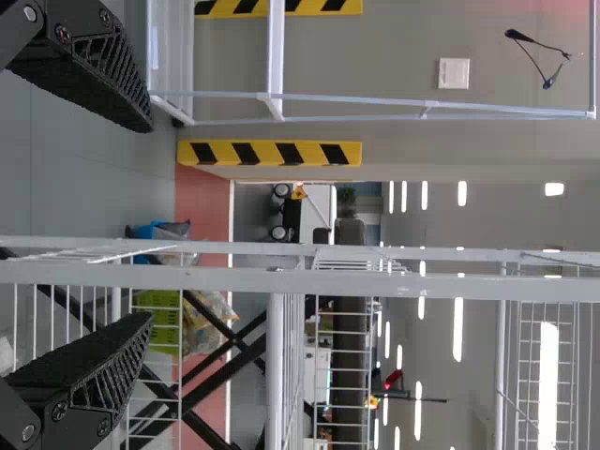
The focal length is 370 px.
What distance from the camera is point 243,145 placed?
156.8 centimetres

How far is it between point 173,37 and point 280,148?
58.1cm

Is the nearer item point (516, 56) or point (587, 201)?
point (516, 56)

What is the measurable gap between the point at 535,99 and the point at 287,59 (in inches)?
39.90

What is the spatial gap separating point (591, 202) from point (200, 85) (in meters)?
2.396

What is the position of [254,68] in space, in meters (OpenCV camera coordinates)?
(-0.192, -0.653, 1.572)

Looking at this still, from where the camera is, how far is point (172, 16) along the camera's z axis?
1364 mm

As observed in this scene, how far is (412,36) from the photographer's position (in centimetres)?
149.9

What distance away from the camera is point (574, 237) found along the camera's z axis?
242.6 cm

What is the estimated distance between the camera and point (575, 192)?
95.39 inches

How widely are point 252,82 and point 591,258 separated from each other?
1.391 m

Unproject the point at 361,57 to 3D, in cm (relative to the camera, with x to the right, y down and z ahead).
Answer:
(25.7, -67.8, 151.8)

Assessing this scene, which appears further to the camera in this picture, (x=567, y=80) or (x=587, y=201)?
(x=587, y=201)

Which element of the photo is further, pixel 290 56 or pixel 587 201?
pixel 587 201

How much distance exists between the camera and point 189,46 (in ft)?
4.984

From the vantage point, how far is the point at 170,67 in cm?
135.5

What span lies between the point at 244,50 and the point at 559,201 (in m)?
2.388

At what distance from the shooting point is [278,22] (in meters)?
1.456

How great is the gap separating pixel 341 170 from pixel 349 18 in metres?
0.647

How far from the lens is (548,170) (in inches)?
64.65

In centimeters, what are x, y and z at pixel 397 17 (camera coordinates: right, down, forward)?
(40.7, -84.3, 150.9)
